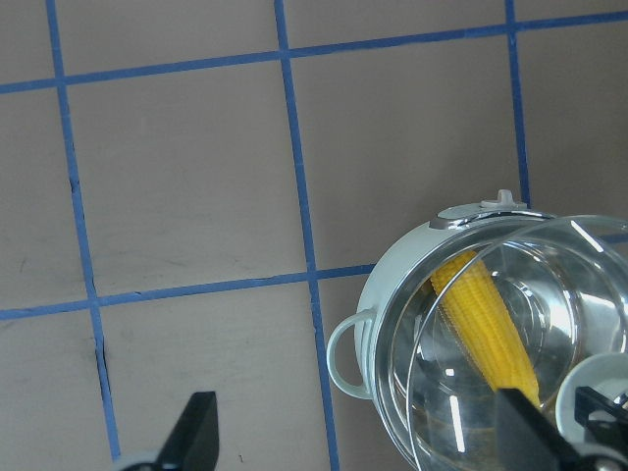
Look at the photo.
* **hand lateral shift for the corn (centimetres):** 12.9 right
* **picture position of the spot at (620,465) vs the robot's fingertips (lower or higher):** lower
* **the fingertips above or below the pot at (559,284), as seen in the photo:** below
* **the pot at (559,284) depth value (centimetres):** 44.8
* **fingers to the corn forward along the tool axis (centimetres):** 24.1
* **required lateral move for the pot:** right
